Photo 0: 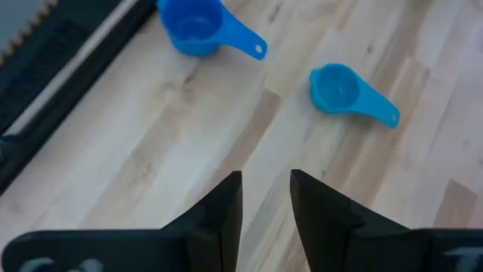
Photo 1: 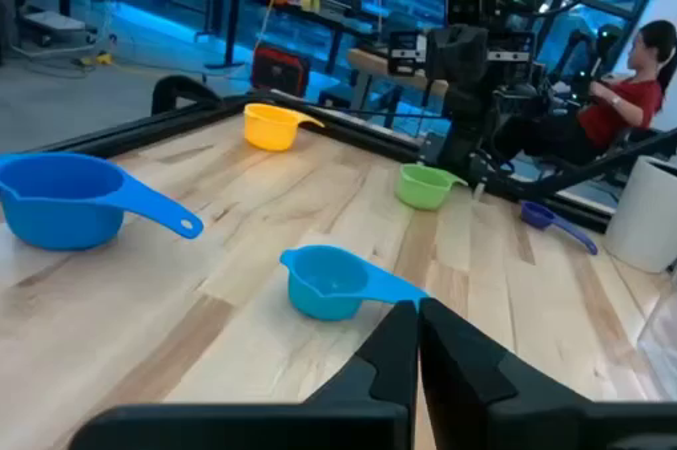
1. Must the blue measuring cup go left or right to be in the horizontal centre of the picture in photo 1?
right
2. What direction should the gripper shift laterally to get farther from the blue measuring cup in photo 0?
left
